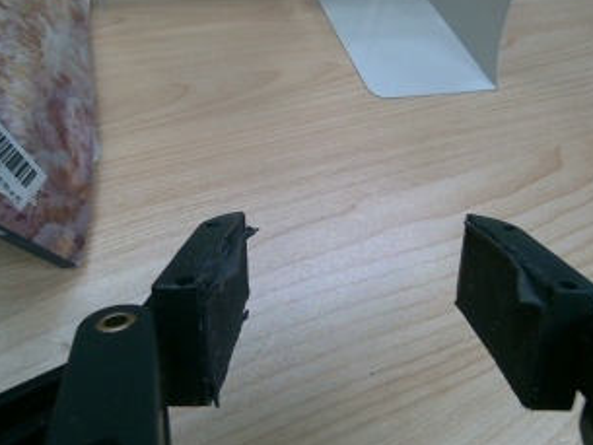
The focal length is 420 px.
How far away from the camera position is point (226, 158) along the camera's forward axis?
192 millimetres

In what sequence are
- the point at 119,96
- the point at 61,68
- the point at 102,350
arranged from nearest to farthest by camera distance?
the point at 102,350 < the point at 61,68 < the point at 119,96

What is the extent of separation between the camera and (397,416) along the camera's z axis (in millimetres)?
140

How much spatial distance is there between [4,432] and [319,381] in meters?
0.098

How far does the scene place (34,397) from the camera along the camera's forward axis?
63mm

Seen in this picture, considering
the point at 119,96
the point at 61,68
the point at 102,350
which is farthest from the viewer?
the point at 119,96

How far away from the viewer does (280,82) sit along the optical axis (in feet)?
0.742

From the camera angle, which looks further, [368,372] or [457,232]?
[457,232]

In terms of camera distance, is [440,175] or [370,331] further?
[440,175]

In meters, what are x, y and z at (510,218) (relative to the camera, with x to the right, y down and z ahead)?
(0.102, -0.002, 0.197)

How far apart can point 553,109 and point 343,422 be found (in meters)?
0.227

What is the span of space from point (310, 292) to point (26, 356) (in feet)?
0.312

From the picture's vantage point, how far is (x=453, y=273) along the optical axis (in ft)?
0.576

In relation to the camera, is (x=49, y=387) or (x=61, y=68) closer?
(x=49, y=387)

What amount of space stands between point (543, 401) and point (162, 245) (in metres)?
0.133

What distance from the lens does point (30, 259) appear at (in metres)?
0.153

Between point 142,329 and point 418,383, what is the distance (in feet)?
0.370

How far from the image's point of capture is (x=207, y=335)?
0.073 metres

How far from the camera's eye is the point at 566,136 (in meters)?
0.239

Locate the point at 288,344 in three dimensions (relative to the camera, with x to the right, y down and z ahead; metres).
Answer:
(-0.003, 0.043, 0.149)

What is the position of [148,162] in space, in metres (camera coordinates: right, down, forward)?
(-0.063, -0.026, 0.184)

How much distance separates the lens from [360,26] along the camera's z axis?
26.8 centimetres

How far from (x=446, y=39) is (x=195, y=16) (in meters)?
0.160
